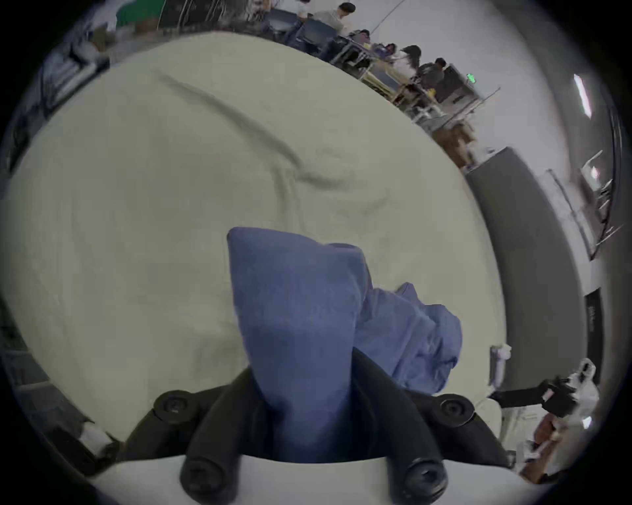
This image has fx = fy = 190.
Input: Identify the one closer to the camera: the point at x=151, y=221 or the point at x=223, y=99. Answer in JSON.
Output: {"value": "point at x=151, y=221"}
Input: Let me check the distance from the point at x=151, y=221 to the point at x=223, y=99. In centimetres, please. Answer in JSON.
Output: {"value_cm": 26.7}
